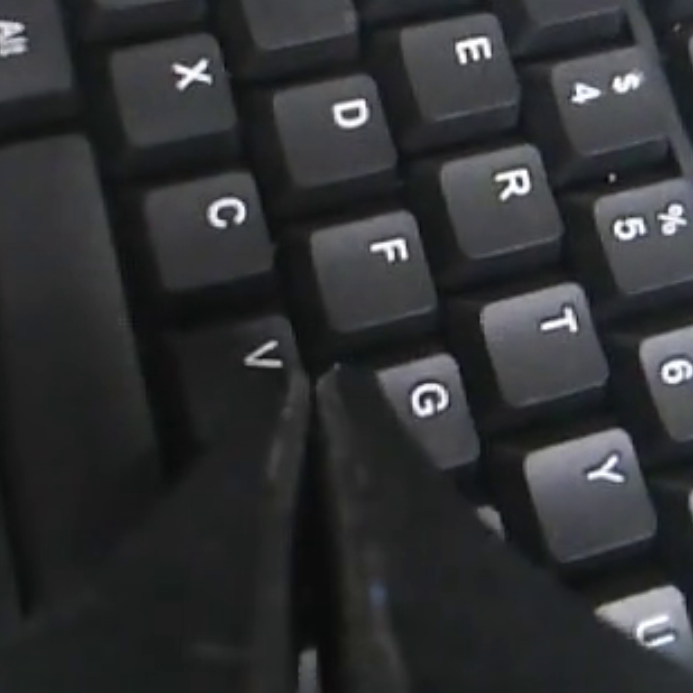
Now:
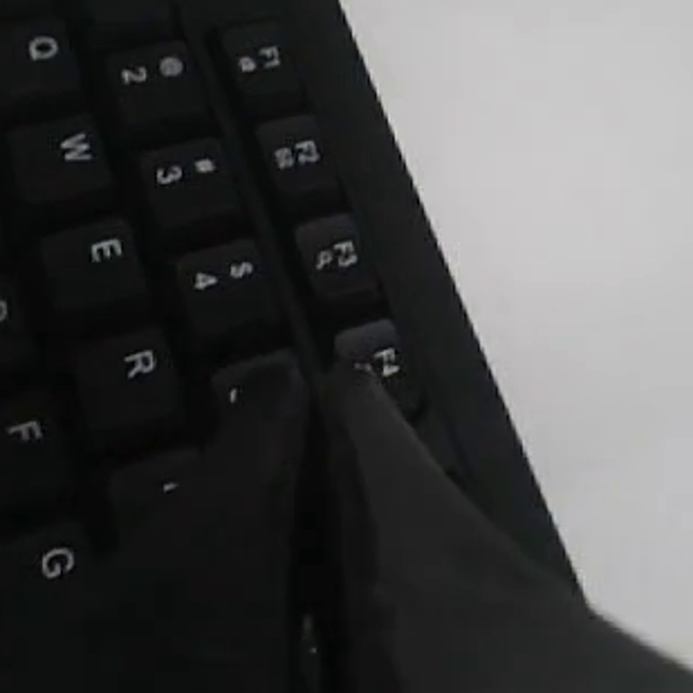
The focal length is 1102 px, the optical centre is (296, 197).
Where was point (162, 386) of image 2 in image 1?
[538, 213]
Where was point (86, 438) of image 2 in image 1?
[455, 262]
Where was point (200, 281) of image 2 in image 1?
[579, 93]
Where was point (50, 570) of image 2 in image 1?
[421, 408]
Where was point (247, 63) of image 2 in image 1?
out of view
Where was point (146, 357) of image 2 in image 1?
[521, 177]
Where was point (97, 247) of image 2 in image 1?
[463, 46]
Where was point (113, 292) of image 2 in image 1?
[482, 100]
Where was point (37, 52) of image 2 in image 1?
out of view
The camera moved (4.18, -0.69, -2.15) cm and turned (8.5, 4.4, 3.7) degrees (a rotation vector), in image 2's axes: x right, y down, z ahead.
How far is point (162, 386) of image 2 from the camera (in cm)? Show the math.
In image 1: (538, 213)
Lens distortion: small
Corrected for the turn = (538, 213) rotated by (-8.5, -4.4, -3.7) degrees = (459, 364)
Parallax in x = 459 - 162 = 297 px
Pixels from centre = 459 - 296 = 163 px
Depth = (focal length · move right - pixels from centre · move ahead) / parallax = (1102 · 4.18 - 163 · (-2.15)) / 297 = (4606.36 - (-350.45)) / 297 = 4956.81 / 297 = 16.7 cm
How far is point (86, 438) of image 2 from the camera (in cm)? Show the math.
In image 1: (455, 262)
Lens distortion: small
Corrected for the turn = (455, 262) rotated by (-8.5, -4.4, -3.7) degrees = (381, 420)
Parallax in x = 381 - 86 = 295 px
Pixels from centre = 381 - 296 = 85 px
Depth = (focal length · move right - pixels from centre · move ahead) / parallax = (1102 · 4.18 - 85 · (-2.15)) / 295 = (4606.36 - (-182.75)) / 295 = 4789.11 / 295 = 16.2 cm
